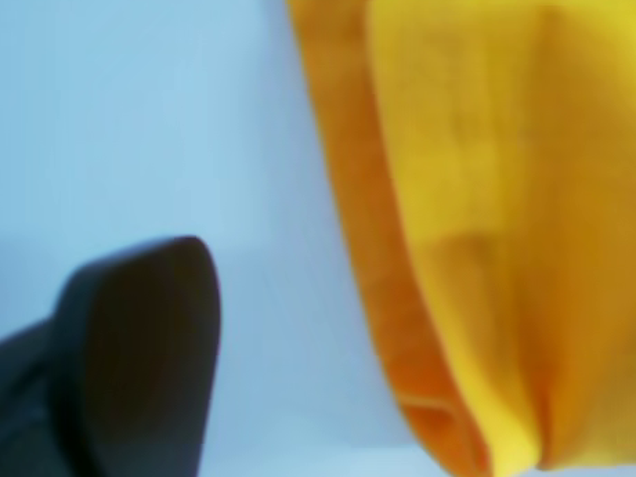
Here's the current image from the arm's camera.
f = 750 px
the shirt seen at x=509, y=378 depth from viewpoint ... 16 centimetres
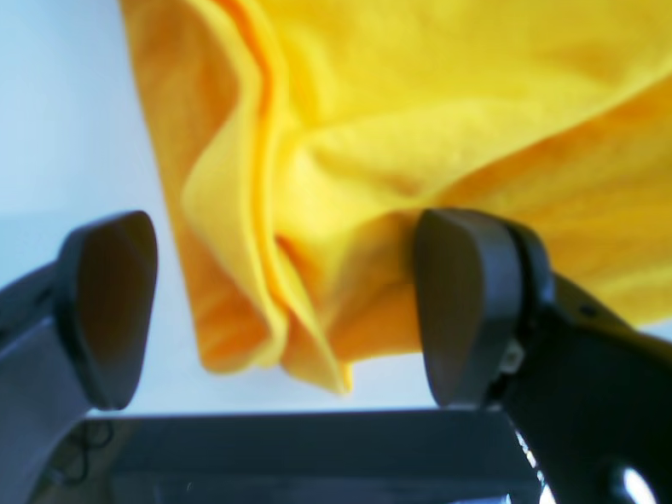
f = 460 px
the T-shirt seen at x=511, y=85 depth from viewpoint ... 10 centimetres
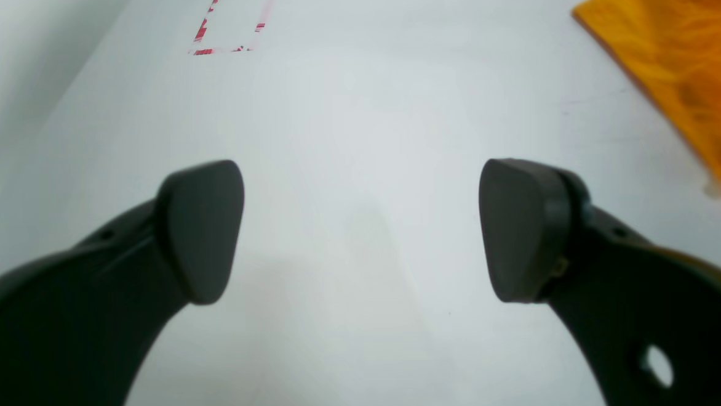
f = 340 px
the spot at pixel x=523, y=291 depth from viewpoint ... 8 centimetres
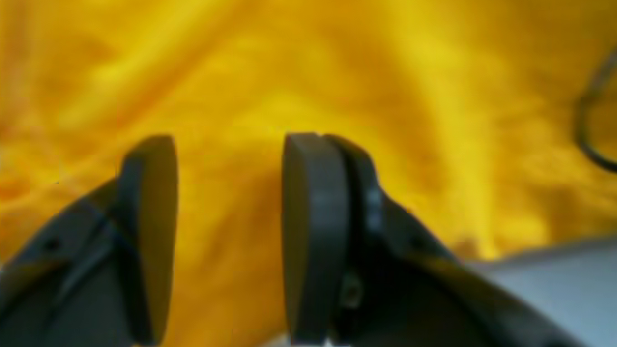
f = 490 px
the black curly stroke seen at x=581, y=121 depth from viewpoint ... 18 centimetres
